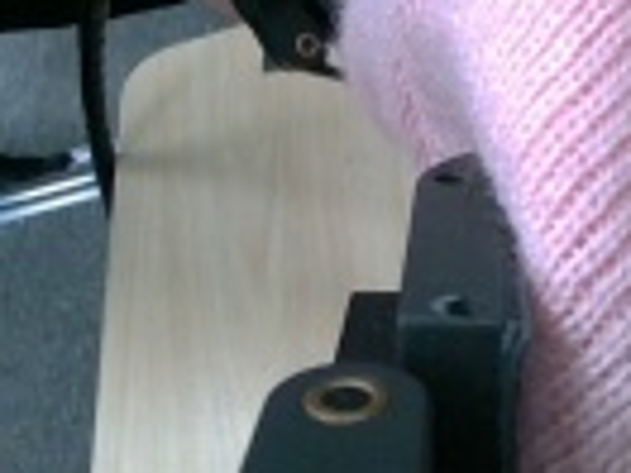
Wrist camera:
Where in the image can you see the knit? (561, 131)
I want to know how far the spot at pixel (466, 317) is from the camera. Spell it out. Eight centimetres
